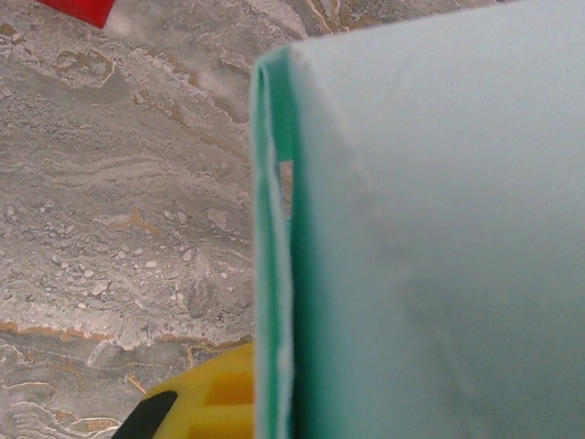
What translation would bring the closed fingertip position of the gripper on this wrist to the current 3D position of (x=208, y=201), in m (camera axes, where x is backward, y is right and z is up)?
(-0.070, -0.041, 0.043)

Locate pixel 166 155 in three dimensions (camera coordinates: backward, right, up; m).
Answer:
(-0.159, -0.058, 0.029)

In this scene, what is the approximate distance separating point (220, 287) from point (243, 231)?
2.7 centimetres

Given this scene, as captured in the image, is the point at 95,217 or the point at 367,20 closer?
the point at 95,217

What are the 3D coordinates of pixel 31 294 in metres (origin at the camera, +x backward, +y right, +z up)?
(-0.143, -0.107, -0.030)

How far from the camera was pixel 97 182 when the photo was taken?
0.494 feet

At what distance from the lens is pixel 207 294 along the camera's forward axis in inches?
6.36

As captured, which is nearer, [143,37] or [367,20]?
[143,37]

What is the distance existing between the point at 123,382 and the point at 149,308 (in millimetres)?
32

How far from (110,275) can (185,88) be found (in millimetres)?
89

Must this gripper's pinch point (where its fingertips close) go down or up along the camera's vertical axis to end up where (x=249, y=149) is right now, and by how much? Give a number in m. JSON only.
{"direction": "up", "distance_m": 0.068}

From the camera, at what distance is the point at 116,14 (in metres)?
0.155

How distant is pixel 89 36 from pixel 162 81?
3.4cm

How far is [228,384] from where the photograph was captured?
7.0cm

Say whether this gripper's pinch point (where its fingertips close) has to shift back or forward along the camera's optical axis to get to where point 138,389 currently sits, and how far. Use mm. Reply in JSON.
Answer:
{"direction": "forward", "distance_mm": 59}

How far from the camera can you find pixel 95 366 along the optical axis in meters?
0.148

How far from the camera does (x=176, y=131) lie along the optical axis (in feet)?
0.526

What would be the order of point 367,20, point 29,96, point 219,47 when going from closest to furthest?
point 29,96 < point 219,47 < point 367,20

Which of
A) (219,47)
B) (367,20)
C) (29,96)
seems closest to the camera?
(29,96)

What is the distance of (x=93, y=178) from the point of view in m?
0.150

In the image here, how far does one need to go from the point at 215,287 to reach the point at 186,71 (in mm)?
99

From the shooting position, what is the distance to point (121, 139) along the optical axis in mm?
154

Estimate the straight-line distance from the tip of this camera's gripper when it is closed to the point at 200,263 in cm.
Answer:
8.3

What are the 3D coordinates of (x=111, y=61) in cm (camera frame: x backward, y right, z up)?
(-15.4, -8.0, 6.8)

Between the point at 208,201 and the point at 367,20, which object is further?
the point at 367,20

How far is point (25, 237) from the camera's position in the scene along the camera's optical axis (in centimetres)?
14.3
